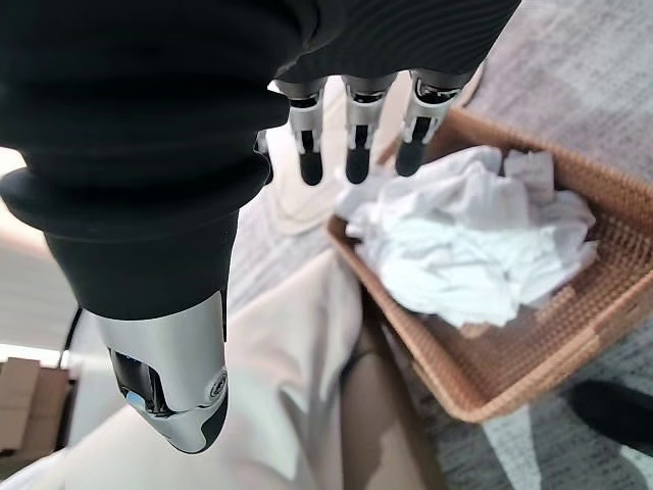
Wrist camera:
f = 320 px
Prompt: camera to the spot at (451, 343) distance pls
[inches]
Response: About 17.8 in from the camera.

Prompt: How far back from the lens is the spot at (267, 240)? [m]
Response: Close to 1.079 m.

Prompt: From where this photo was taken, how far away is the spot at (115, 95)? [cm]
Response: 4.2 cm from the camera.

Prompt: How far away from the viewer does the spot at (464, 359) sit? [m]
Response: It's 0.435 m away.

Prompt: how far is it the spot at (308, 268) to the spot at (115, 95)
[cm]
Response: I get 48.9 cm.

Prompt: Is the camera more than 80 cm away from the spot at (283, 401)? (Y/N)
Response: N.

